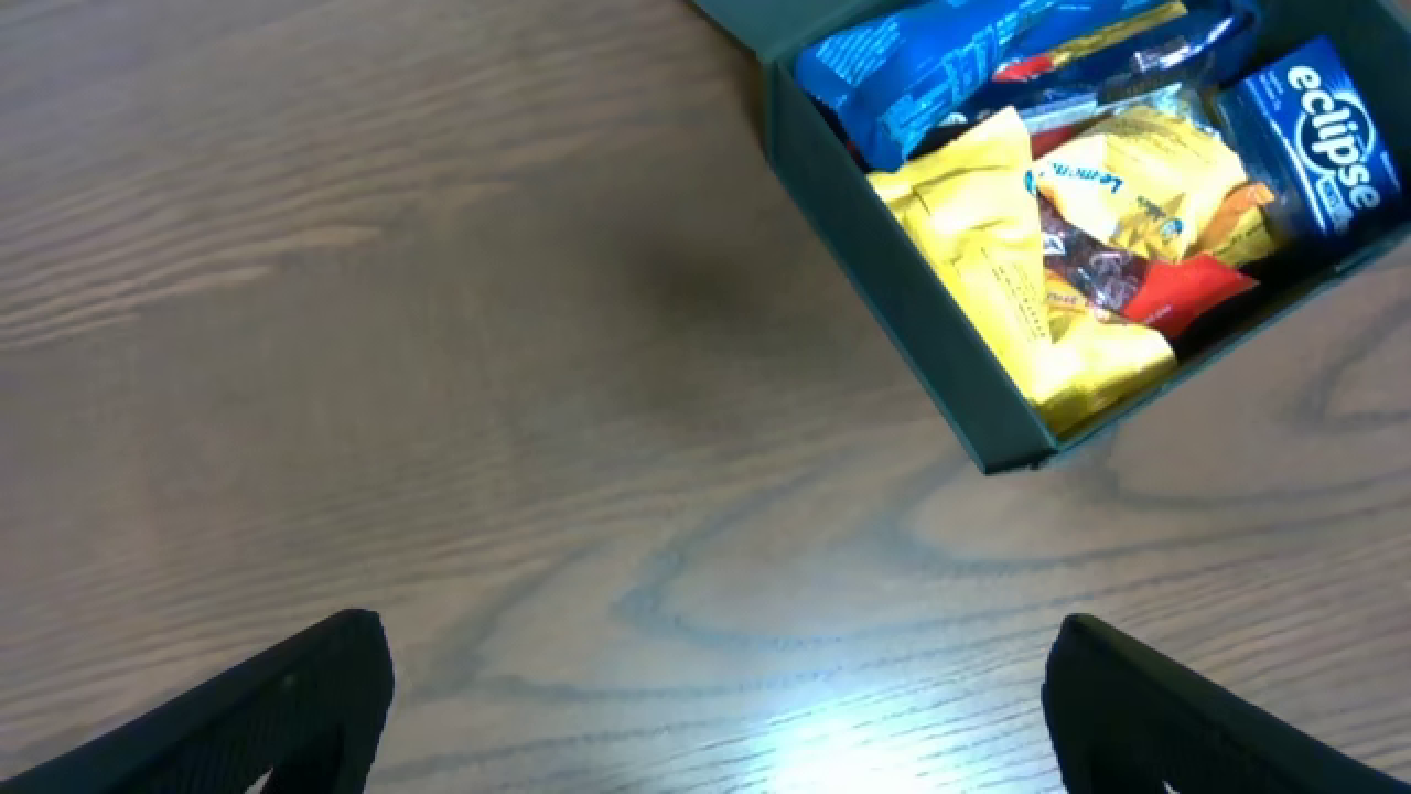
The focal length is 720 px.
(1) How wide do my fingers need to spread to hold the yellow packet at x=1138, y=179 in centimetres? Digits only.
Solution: 5.8
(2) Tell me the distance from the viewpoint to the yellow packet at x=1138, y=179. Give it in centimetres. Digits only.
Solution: 26.6
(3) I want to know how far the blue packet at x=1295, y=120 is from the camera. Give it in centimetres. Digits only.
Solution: 26.9
